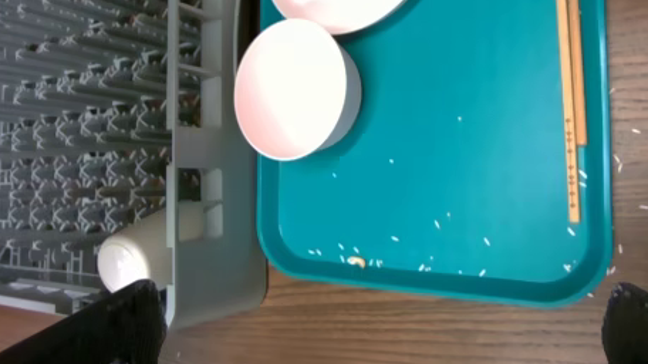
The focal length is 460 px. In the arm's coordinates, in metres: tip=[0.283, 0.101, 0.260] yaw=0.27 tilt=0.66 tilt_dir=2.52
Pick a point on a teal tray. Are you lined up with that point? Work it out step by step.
Teal tray: at (439, 179)
Spot straight below the gripper: (543, 209)
Offset right in the image: about -0.080 m
Offset up in the image: about 0.020 m
Image right, in the arm's axes = (cos(yaw), sin(yaw)) = (cos(0.27), sin(0.27)) = (0.964, 0.267)
Image up, in the arm's axes = (-sin(yaw), cos(yaw)) = (-0.267, 0.964)
Move = offset right * image right + offset up * image up = -0.080 * (0.964, 0.267) + 0.020 * (-0.267, 0.964) = (-0.082, -0.002) m
Target = tip + move = (0.283, 0.101) + (-0.082, -0.002) = (0.201, 0.099) m
Length of the move = sqrt((-0.082)^2 + (-0.002)^2) = 0.082 m
Lined up (within 0.02 m)? 0.082 >= 0.02, so no
